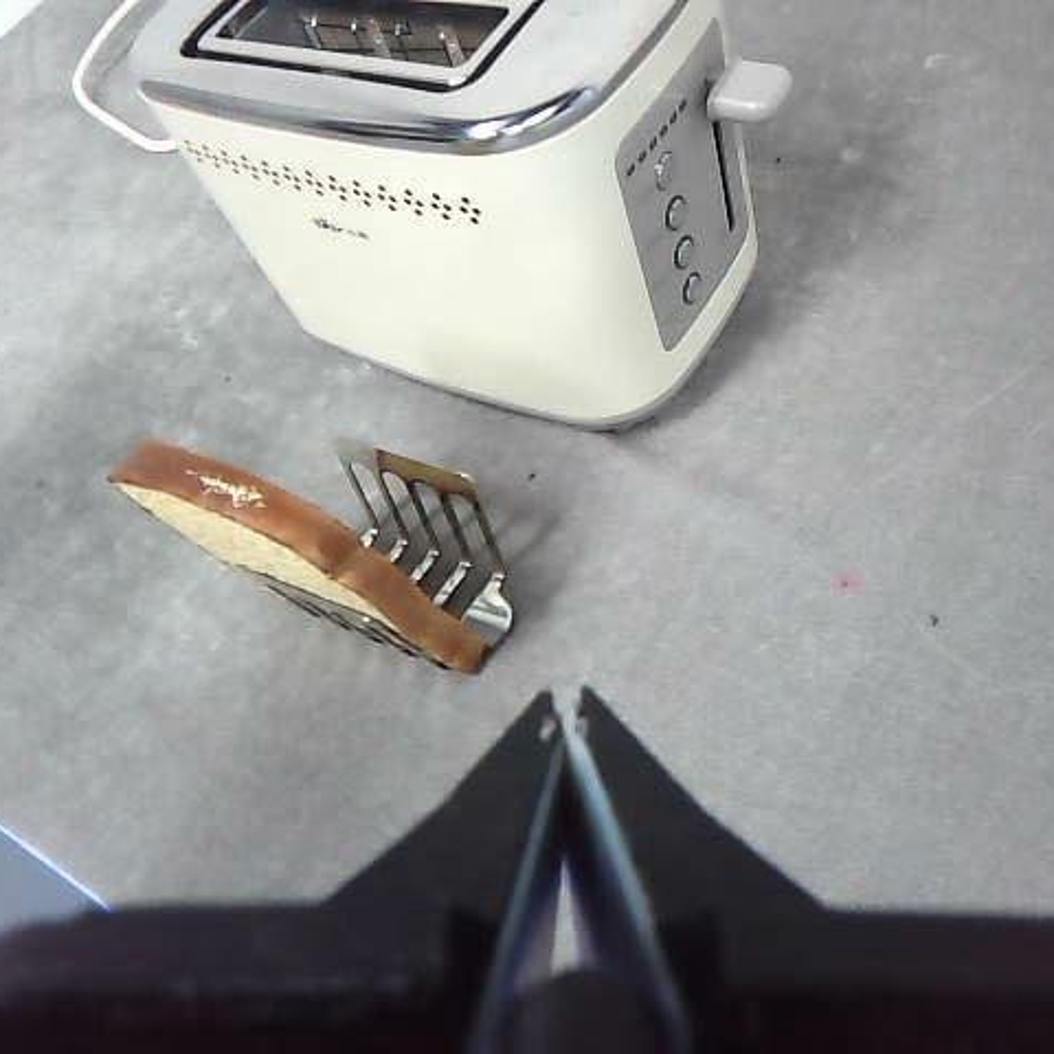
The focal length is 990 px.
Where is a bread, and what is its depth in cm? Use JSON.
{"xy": [253, 525], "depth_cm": 31.5}
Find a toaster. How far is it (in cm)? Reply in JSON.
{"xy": [488, 196], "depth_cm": 35.4}
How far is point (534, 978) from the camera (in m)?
0.090
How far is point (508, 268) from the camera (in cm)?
38.4
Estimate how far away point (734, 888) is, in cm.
8.2
